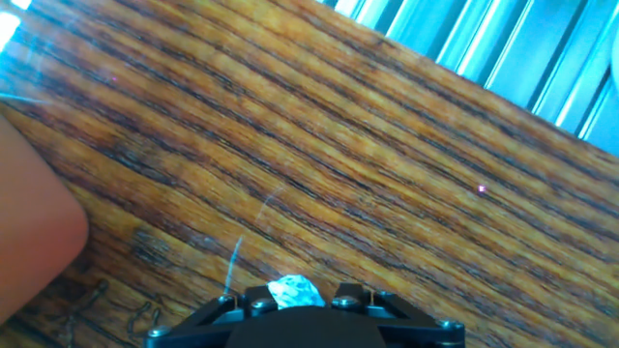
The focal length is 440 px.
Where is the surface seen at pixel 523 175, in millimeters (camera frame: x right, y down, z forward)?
(147, 4, 306)

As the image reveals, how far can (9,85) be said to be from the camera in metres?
0.290

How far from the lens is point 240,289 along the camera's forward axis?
0.970 feet

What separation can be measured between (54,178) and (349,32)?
218 mm

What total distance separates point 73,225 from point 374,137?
0.202 metres

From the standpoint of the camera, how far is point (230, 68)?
0.296 metres

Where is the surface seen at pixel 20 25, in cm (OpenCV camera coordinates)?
(-19.4, -9.6, 29.0)

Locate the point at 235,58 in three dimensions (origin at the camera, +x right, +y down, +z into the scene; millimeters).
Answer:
(-52, -76, 296)

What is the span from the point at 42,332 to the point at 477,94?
0.336m

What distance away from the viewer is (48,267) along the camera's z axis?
0.257m

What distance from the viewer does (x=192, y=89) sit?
11.63 inches

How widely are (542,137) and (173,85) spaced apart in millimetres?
256

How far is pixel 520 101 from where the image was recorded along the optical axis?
0.306m

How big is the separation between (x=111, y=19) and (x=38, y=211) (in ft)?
0.440

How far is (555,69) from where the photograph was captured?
1.009 ft

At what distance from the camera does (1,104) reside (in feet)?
0.951

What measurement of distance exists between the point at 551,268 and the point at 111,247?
0.303 m

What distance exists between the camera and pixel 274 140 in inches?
11.73
